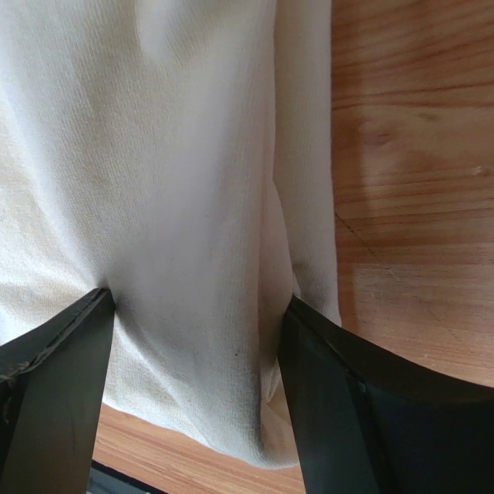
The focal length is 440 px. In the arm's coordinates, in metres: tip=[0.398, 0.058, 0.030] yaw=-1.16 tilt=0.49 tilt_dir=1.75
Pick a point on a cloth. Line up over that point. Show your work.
Cloth: at (101, 129)
Going straight down, the gripper lands at: (195, 296)
Offset right in the picture ~ -0.025 m
Offset up in the picture ~ 0.058 m
Picture right, in the arm's axes = (cos(yaw), sin(yaw)) = (cos(-1.16), sin(-1.16)) = (0.399, -0.917)
Picture up, in the arm's axes = (-sin(yaw), cos(yaw)) = (0.917, 0.399)
Move = offset right * picture right + offset up * picture up = -0.025 * (0.399, -0.917) + 0.058 * (0.917, 0.399) = (0.043, 0.046) m
Target = tip + move = (0.398, 0.058) + (0.043, 0.046) = (0.441, 0.104) m
Distance to move = sqrt(0.043**2 + 0.046**2) = 0.063 m
Lined up already (within 0.02 m)? 0.063 >= 0.02, so no
